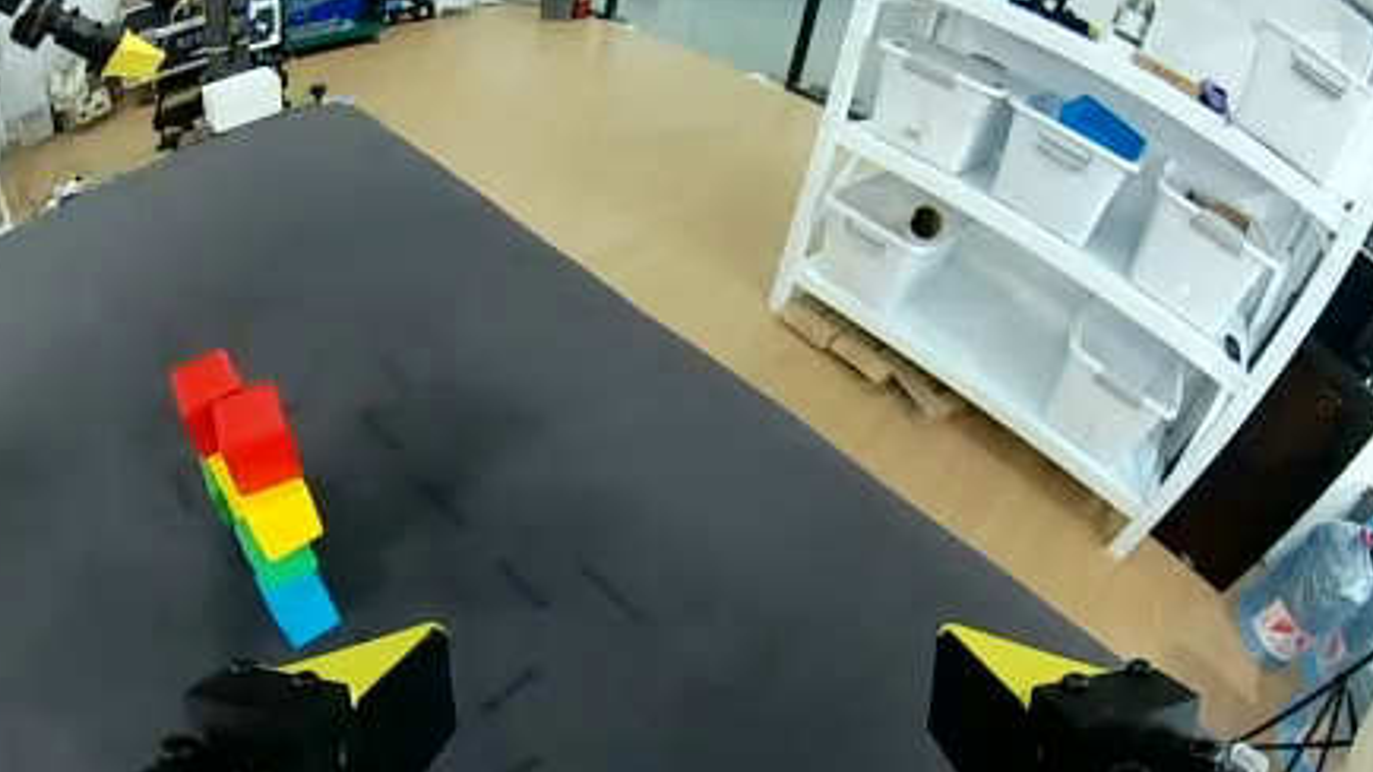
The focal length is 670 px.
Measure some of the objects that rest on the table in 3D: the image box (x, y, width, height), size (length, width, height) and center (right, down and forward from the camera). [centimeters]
blue cube: [259, 573, 80, 76], [3.2, 1.8, 3.5], [-18.5, 10.8, 27.1] cm

